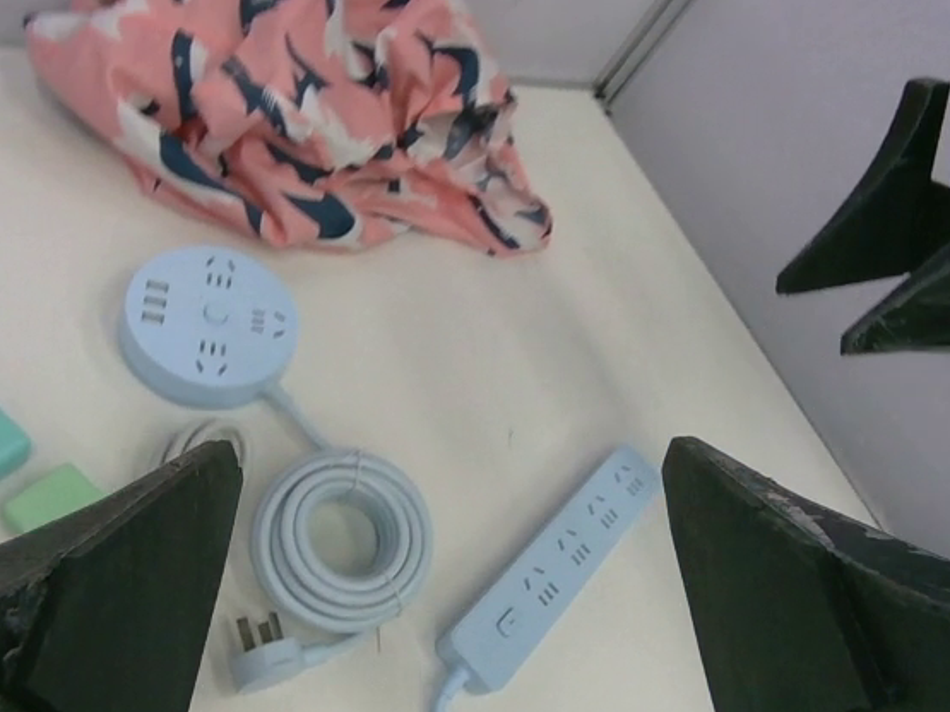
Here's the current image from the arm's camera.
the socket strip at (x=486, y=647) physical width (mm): 43
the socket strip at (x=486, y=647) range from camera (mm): 436
